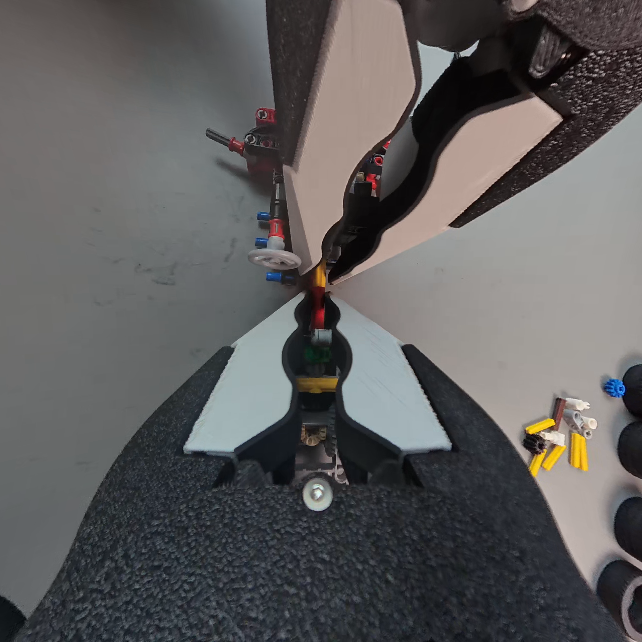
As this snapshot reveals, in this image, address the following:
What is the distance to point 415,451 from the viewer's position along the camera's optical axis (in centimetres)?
6.3

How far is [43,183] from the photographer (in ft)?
0.47

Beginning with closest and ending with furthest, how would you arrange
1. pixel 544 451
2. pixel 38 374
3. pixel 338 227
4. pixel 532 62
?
pixel 532 62
pixel 338 227
pixel 38 374
pixel 544 451

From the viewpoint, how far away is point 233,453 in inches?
2.46

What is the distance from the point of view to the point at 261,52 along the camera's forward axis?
0.18 meters

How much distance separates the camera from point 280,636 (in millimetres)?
37

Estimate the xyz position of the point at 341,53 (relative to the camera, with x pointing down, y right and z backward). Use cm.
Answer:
(-6.0, 0.5, -6.0)

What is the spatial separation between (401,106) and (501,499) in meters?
0.09

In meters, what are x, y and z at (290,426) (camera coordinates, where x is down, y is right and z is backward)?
(0.028, -0.008, -0.070)

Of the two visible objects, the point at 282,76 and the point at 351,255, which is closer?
the point at 282,76

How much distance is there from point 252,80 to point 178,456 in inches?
8.54

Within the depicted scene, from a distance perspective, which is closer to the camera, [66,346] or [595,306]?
[66,346]

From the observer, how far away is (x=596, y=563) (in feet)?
0.64

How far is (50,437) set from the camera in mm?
135

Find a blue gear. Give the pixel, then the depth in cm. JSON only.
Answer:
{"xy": [613, 387], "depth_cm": 20.5}

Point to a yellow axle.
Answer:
(319, 274)

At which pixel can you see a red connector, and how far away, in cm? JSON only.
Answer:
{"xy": [318, 309], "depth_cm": 13.9}

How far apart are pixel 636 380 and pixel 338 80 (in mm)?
296

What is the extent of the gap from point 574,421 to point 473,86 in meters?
0.23

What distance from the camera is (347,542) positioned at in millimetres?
45
